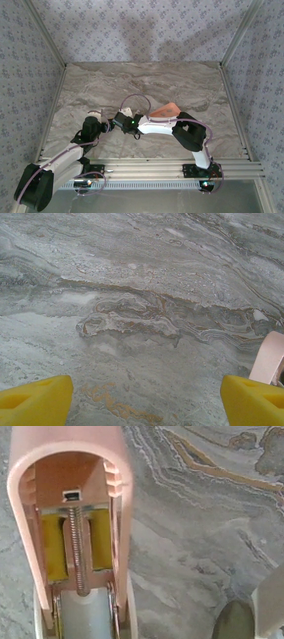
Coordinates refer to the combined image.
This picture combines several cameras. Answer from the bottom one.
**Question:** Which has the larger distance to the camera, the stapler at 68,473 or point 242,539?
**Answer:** point 242,539

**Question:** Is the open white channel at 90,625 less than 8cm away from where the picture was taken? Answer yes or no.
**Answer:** no

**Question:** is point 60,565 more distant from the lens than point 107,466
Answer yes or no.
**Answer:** yes

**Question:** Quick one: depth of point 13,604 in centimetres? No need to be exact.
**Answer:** ~12cm

